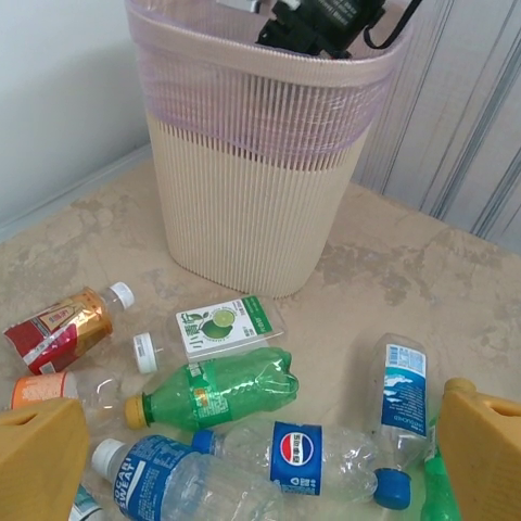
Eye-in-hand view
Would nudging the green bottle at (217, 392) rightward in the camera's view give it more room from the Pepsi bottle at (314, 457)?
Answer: no
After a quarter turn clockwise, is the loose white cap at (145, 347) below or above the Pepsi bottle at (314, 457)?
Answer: above
